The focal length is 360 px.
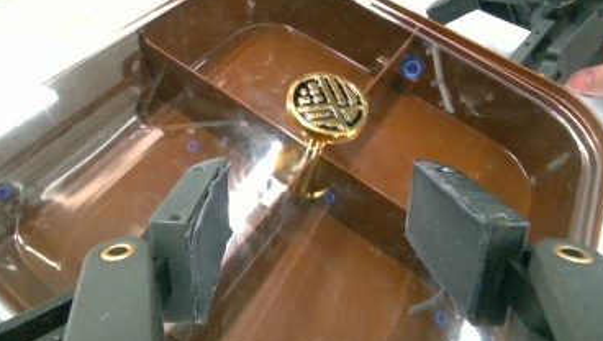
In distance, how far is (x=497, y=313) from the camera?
0.244ft

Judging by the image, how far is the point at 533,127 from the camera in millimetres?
223

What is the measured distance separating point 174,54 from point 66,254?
138 mm

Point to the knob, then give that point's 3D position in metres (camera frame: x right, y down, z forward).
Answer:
(328, 107), at (0.010, -0.024, 0.136)

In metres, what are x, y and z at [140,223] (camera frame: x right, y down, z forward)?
(-0.091, 0.030, 0.197)

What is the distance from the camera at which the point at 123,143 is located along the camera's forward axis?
21.9 centimetres

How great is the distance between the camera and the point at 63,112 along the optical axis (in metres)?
0.184

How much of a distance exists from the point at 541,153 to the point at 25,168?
0.298 meters

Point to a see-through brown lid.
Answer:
(448,148)

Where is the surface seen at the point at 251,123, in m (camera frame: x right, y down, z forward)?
(-0.029, -0.027, 0.202)

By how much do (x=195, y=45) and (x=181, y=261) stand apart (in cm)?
21.3

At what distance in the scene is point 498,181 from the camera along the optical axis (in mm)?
241

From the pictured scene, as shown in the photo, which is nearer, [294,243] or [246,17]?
[294,243]

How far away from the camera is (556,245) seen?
6.9cm

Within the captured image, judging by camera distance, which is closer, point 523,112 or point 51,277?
point 51,277

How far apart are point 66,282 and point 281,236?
0.114 m

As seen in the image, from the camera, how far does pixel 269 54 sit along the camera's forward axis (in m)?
0.274

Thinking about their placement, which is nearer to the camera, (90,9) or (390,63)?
(390,63)

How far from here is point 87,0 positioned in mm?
297
